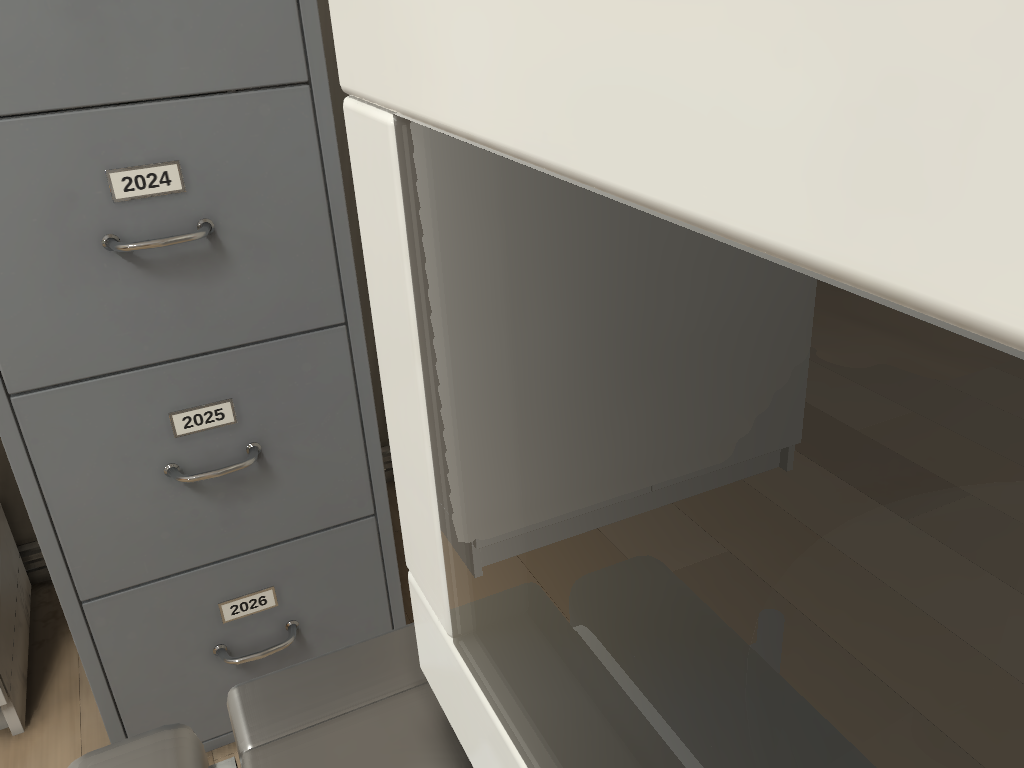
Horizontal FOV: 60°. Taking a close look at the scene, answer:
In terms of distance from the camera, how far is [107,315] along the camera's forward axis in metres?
1.08

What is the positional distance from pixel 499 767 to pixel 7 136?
3.202 ft

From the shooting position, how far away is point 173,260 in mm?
1090

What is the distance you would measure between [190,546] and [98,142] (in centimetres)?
56.1

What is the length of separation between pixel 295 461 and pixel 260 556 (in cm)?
15.9

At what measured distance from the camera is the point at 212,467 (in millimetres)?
1216

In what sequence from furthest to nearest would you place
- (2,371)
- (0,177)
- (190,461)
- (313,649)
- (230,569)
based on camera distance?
(313,649) → (230,569) → (190,461) → (2,371) → (0,177)

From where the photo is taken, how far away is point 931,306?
0.08 m

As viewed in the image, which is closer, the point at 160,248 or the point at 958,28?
the point at 958,28

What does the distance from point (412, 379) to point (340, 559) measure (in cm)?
117.6

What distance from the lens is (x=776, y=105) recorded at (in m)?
0.09

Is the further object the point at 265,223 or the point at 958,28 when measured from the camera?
the point at 265,223

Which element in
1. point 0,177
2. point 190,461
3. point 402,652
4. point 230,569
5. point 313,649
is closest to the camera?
point 402,652

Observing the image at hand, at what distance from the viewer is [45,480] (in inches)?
44.29

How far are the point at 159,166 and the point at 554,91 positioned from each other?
102.6 centimetres

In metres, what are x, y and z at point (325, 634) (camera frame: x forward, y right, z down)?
(1.405, -0.298, 0.400)

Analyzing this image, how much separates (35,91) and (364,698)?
2.923ft

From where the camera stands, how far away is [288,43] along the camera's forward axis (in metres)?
1.05

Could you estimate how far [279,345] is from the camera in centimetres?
119.0

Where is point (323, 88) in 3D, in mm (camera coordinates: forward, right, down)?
(1089, -233, -366)

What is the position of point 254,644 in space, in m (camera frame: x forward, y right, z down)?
(1.355, -0.397, 0.401)

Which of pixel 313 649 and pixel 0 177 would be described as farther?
pixel 313 649

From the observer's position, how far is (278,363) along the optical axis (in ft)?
3.94
